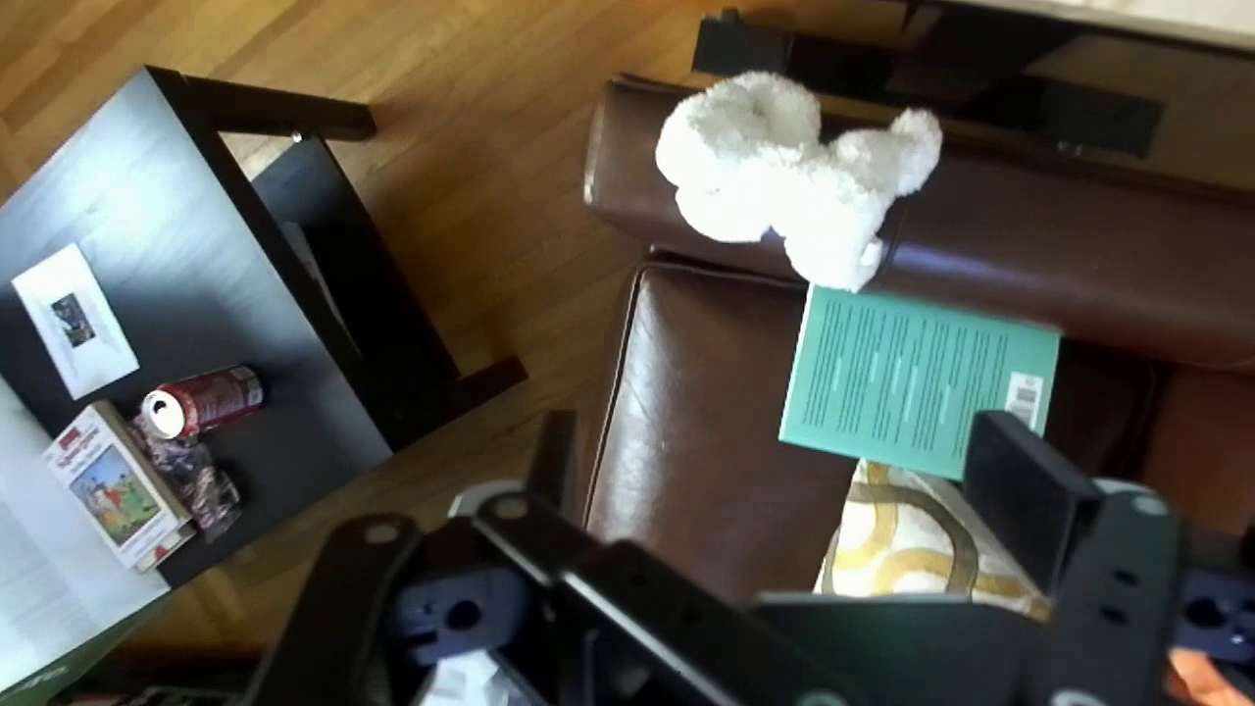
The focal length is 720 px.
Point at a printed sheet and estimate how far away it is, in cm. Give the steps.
Location: (98, 342)
Endpoints: (43, 260), (107, 384)
Size in the image = √((107 − 43)² + (384 − 260)²) = 140 px
Actual size ≈ 17.5 cm
Depth = focal length × actual size ÷ size in the image = 720 × 17.5 ÷ 140 = 90.0 cm
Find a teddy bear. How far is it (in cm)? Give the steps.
Location: (765, 176)
Endpoints: (656, 146), (893, 203)
Size in the image = √((893 − 656)² + (203 − 146)²) = 244 px
Actual size ≈ 16.5 cm
Depth = focal length × actual size ÷ size in the image = 720 × 16.5 ÷ 244 = 48.7 cm
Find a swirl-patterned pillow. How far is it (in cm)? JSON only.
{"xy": [902, 549], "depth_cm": 64.8}
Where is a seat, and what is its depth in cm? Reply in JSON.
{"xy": [716, 391], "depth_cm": 77.3}
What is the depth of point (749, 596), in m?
0.807
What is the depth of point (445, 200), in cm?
129.8
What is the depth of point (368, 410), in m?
0.857
